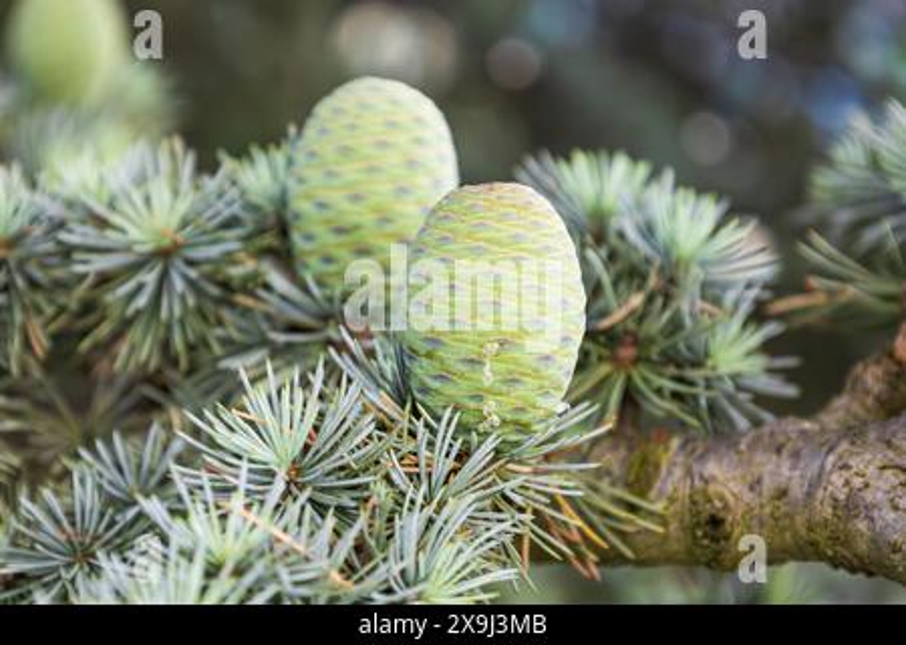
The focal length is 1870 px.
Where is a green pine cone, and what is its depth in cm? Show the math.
Location: (494, 309)
Endpoints: (494, 430), (496, 184)
Size in the image = √((496 − 494)² + (430 − 184)²) = 246 px
Actual size ≈ 7.0 cm
Distance = focal length × actual size ÷ size in the image = 1870 × 7.0 ÷ 246 = 53.2 cm
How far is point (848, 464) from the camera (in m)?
0.560
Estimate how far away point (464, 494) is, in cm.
51.9
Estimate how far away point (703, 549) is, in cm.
59.5
